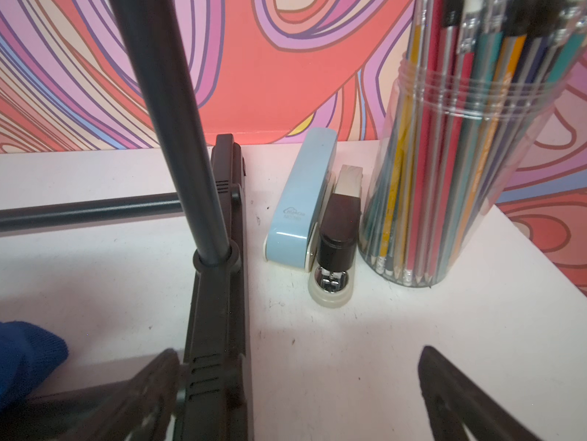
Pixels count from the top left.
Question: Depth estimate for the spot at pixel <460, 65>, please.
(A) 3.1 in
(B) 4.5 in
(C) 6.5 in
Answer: (B)

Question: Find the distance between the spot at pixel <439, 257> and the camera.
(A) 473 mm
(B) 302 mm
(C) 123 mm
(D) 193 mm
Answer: (D)

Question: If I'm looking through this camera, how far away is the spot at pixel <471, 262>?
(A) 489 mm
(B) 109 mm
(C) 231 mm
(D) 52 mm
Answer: (C)

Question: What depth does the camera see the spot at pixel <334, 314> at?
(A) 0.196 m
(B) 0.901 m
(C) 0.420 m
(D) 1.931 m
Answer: (A)

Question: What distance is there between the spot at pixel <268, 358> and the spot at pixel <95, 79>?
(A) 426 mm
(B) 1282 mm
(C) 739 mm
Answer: (A)

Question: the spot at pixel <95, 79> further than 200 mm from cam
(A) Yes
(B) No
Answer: (A)

